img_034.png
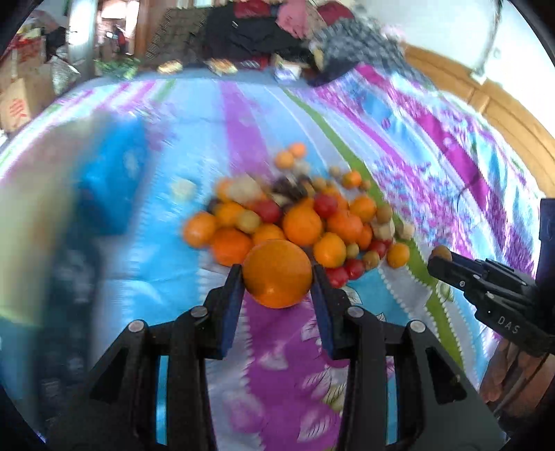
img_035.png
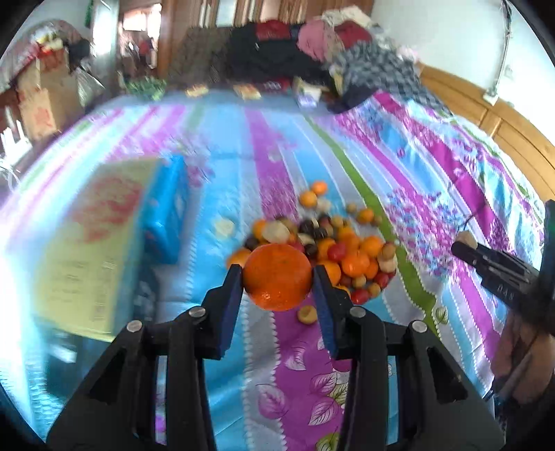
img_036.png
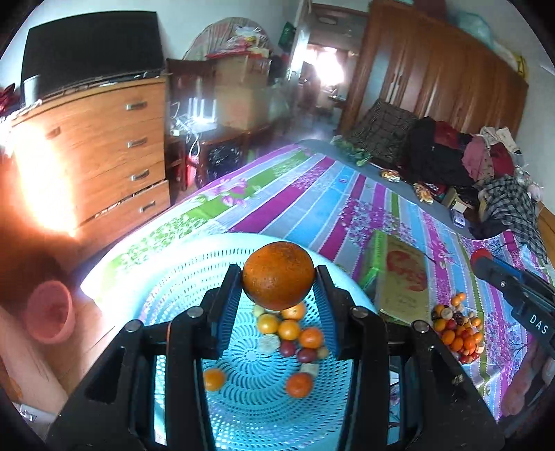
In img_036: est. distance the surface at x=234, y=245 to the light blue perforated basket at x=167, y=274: 123mm
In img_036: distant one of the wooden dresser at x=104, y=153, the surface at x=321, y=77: the surface at x=321, y=77
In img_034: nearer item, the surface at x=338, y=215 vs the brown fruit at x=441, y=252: the brown fruit at x=441, y=252
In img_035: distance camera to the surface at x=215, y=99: 854mm
